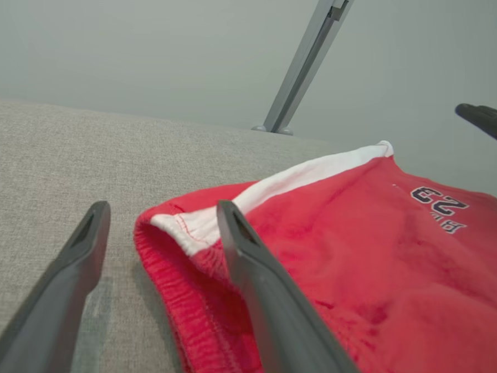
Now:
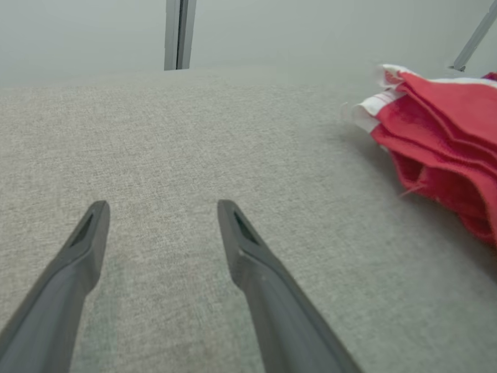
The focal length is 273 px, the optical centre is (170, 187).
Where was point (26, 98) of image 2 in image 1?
[192, 148]
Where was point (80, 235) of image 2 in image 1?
on the gripper
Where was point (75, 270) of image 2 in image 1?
on the gripper
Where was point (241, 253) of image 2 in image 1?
on the gripper
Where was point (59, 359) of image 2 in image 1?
on the gripper
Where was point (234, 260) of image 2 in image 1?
on the gripper
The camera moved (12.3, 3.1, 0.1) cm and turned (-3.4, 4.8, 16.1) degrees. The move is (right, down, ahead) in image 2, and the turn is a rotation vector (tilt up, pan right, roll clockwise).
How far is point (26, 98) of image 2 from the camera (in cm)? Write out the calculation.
Same point in image 1: (192, 148)
Lens distortion: small
Corrected for the turn = (192, 148) rotated by (3.4, -4.8, -16.1) degrees = (155, 130)
Parallax in x = 155 - 26 = 129 px
Pixels from centre = 155 - 170 = -15 px
Depth = (focal length * move right - pixels from centre * move ahead) / parallax = (273 * 12.3 - (-15) * 0.1) / 129 = (3357.9 - (-1.5)) / 129 = 3359.4 / 129 = 26.0 cm
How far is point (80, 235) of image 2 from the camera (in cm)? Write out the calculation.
Same point in image 1: it moves with the camera, so can't triangulate
Depth by eye: about 8.9 cm
